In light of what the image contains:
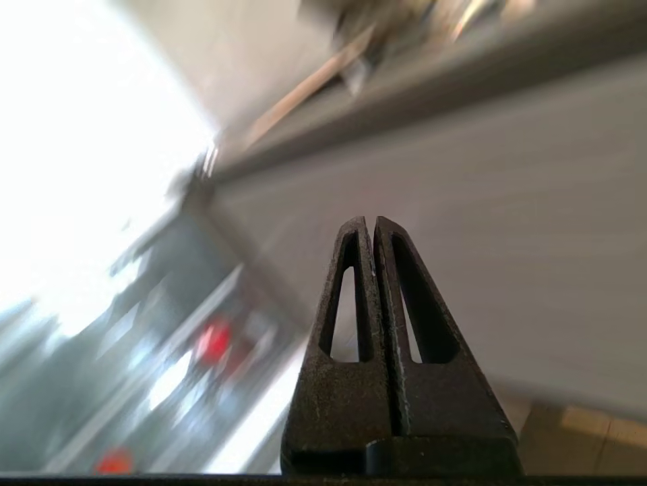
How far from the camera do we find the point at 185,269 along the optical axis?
2.121ft

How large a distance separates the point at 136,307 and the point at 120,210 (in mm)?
146

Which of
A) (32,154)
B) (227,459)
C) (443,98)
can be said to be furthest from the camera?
(227,459)

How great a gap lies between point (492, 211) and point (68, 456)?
573 mm

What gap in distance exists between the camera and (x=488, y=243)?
0.334 metres

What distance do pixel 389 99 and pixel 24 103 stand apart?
41.1 centimetres

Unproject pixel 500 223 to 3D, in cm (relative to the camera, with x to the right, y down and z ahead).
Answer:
(12.9, -1.4, 31.7)

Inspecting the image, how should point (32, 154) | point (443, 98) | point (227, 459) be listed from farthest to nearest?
point (227, 459) > point (32, 154) > point (443, 98)

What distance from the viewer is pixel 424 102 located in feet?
0.948

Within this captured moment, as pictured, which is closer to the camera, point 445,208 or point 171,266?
point 445,208

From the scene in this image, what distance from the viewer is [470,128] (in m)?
0.284

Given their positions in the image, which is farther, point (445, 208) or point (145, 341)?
point (145, 341)

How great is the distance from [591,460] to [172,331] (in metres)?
1.162

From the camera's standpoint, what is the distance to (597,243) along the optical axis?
284 mm

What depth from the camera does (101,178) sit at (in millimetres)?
525

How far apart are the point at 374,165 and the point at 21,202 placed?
383mm

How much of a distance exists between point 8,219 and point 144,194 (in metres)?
0.145

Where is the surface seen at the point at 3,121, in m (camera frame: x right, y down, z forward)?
(-0.337, -0.127, 0.466)

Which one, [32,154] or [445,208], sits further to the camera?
[32,154]

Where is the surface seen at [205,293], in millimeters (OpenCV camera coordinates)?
(-177, 76, 663)

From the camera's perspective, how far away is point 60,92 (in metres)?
0.499

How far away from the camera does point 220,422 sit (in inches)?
27.27

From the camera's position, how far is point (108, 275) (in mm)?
574
